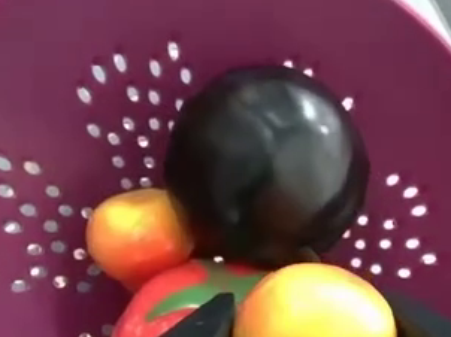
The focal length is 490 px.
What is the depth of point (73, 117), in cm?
12.7
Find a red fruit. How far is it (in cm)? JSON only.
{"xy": [185, 285], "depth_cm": 12.6}
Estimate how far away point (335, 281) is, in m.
0.091
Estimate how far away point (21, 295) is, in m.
0.128
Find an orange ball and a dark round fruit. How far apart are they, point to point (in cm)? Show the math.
Orange ball: at (314, 325), depth: about 8.5 cm
Dark round fruit: at (265, 163), depth: about 11.2 cm
Difference across the image: about 3.4 cm
Depth difference = 11.2 - 8.5 = 2.7 cm
Straight-line distance = sqrt(difference across the image^2 + depth difference^2) = sqrt(3.4^2 + 2.7^2) = 4.3 cm
